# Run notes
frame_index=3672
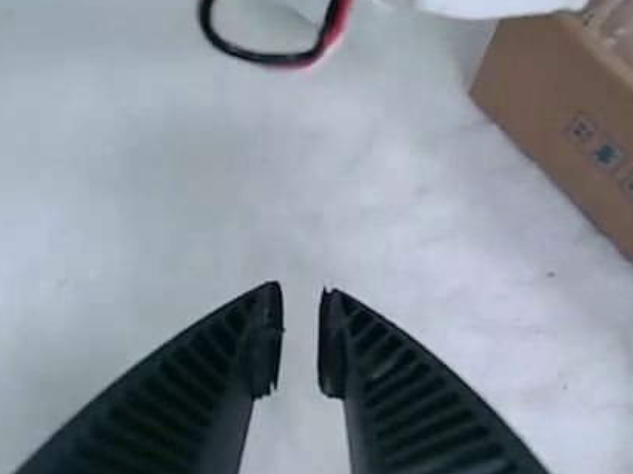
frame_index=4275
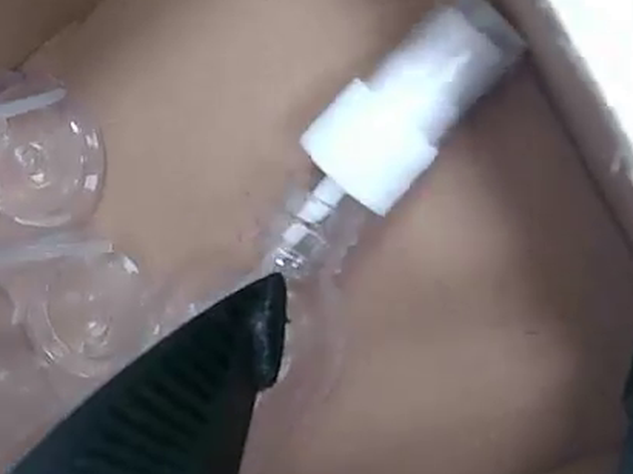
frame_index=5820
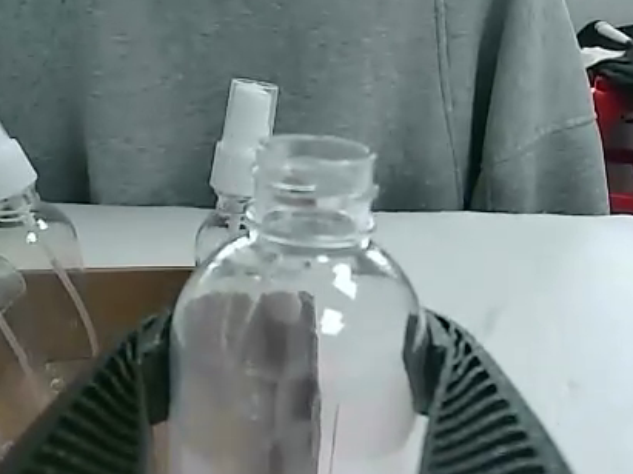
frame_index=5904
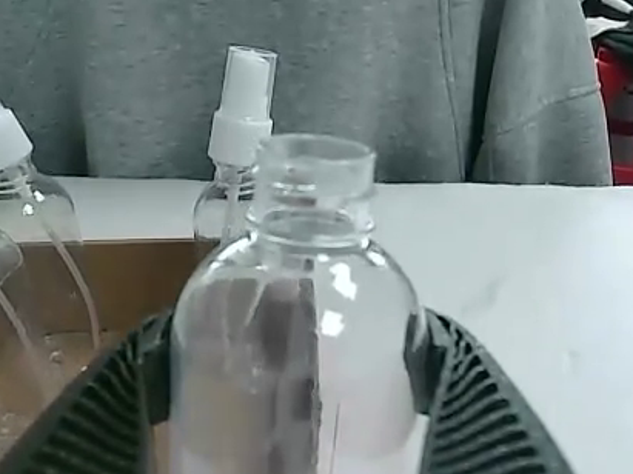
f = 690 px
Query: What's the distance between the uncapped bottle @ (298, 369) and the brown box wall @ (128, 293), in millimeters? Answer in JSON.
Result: {"result_mm": 246}
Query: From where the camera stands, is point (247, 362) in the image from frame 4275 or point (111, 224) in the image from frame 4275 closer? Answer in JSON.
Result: {"result": "point (247, 362) in the image from frame 4275"}
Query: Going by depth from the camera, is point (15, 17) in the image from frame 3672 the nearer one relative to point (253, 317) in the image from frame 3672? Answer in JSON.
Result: {"result": false}
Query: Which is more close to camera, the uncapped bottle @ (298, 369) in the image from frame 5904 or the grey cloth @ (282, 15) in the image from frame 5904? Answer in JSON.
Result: {"result": "uncapped bottle"}
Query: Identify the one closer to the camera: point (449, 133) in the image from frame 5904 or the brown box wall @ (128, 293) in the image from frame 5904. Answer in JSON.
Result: {"result": "brown box wall @ (128, 293) in the image from frame 5904"}
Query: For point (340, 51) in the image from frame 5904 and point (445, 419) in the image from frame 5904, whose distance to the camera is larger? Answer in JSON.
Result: {"result": "point (340, 51) in the image from frame 5904"}
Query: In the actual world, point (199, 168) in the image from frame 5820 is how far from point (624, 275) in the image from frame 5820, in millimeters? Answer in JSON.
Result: {"result_mm": 310}
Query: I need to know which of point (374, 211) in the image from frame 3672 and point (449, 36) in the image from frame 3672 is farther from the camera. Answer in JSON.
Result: {"result": "point (449, 36) in the image from frame 3672"}
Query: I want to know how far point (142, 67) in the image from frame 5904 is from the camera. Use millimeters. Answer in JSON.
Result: {"result_mm": 504}
